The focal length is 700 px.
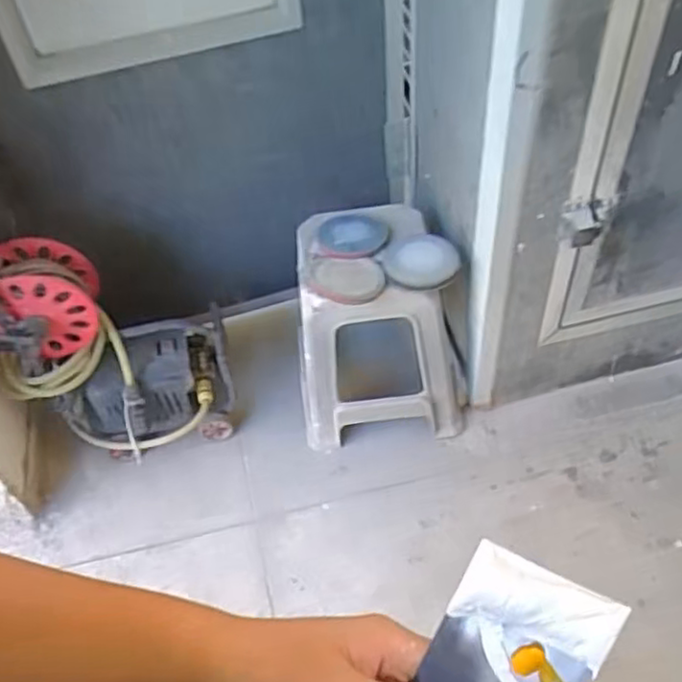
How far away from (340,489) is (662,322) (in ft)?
2.658

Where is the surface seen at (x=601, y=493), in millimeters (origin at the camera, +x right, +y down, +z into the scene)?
(576, 338, 1506)

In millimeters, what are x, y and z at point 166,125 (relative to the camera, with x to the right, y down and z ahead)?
(-344, -423, 1407)

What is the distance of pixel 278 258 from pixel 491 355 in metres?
0.555

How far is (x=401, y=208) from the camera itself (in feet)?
4.888

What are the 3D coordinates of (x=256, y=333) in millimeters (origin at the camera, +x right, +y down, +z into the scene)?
(-205, -17, 1704)

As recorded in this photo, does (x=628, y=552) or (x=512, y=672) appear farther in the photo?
(x=628, y=552)

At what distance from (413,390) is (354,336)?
20.7cm

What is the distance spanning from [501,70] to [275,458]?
924mm

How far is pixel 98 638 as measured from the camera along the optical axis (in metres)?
0.344

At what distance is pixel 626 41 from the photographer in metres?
1.093

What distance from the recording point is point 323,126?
60.95 inches

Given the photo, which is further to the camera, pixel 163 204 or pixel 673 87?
pixel 163 204

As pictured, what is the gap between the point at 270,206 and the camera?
5.207 ft

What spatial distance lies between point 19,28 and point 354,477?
3.529 feet

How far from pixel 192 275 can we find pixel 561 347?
0.881m

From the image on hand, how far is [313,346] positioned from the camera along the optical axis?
1407 mm

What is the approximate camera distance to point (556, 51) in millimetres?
1025

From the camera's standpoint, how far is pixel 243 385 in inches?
65.38

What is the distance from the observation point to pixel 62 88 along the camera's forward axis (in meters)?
1.316

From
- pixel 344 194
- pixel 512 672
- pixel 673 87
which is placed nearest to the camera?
pixel 512 672

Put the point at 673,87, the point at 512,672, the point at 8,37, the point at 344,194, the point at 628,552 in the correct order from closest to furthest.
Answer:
the point at 512,672, the point at 673,87, the point at 8,37, the point at 628,552, the point at 344,194

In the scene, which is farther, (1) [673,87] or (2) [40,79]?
(2) [40,79]
